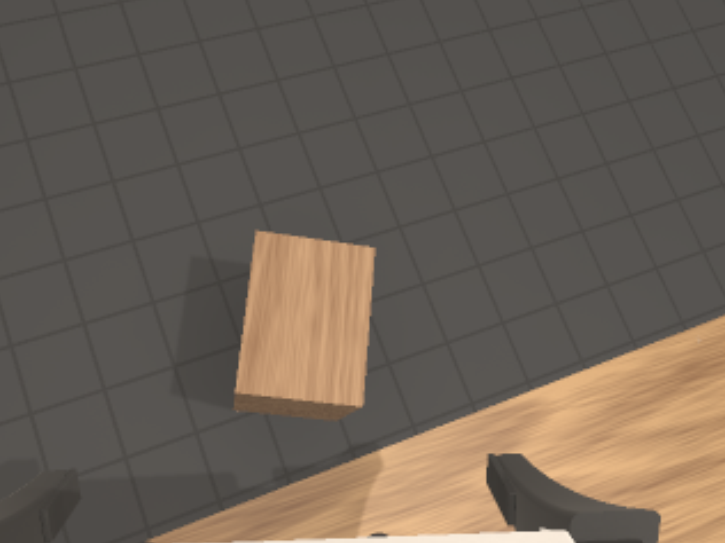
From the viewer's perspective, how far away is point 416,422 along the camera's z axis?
0.193 m

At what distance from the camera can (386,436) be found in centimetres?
18.9

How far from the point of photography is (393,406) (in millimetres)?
193

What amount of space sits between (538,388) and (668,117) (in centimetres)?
11.7

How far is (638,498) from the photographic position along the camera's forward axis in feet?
0.658

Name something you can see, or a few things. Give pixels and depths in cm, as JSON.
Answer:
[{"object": "block", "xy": [306, 328], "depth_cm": 15.4}]

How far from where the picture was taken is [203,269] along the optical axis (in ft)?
0.636

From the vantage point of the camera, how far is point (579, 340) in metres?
0.212

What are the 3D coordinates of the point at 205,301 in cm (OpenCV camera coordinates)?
(-4.8, 0.9, 19.1)

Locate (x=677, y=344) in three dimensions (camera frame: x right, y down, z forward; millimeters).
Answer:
(105, 26, 220)

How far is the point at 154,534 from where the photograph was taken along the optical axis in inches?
6.61

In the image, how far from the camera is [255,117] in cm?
21.3
